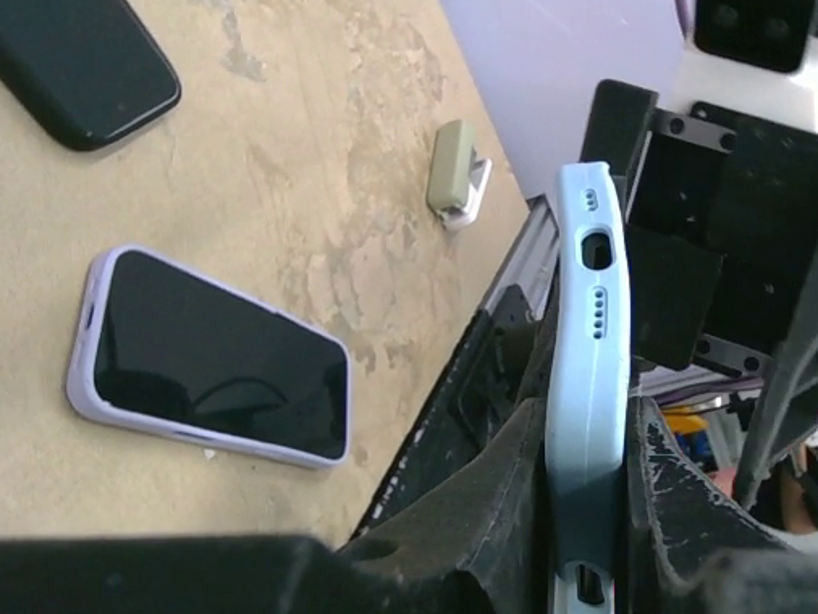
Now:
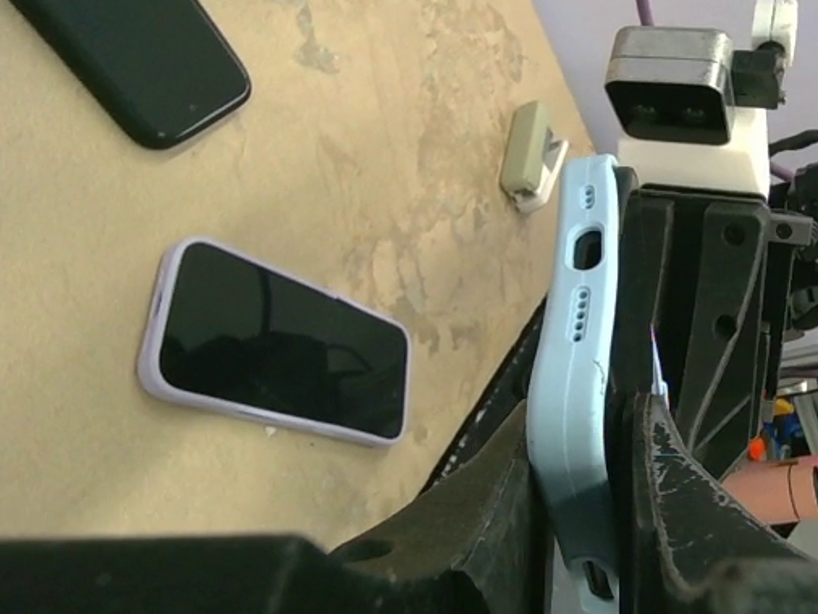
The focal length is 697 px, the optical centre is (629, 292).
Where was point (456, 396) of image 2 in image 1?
[394, 416]
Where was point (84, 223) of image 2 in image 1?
[3, 227]
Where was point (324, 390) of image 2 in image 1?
[265, 408]
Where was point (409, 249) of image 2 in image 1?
[343, 265]
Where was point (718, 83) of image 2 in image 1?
moved
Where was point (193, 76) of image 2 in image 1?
[120, 75]
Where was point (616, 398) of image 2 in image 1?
moved
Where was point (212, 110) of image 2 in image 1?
[141, 112]
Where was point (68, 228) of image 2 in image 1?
out of view
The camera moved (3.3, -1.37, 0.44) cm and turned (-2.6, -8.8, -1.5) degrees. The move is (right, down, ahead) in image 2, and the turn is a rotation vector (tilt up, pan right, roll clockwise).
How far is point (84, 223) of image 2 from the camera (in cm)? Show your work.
Match in image 1: (3, 227)
Lens distortion: too large to triangulate
Estimated depth ≈ 28.1 cm
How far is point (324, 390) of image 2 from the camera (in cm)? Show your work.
Match in image 1: (265, 408)
Lens distortion: small
Without the rotation = (265, 408) rotated by (2.6, 8.8, 1.5) degrees = (392, 362)
Shift in x = 392 - 324 = 68 px
Pixels from centre = 392 - 629 = -237 px
Depth = (focal length · move right - pixels from centre · move ahead) / shift = (697 · 3.3 - (-237) · 0.44) / 68 = (2300.1 - (-104.28)) / 68 = 2404.38 / 68 = 35.4 cm
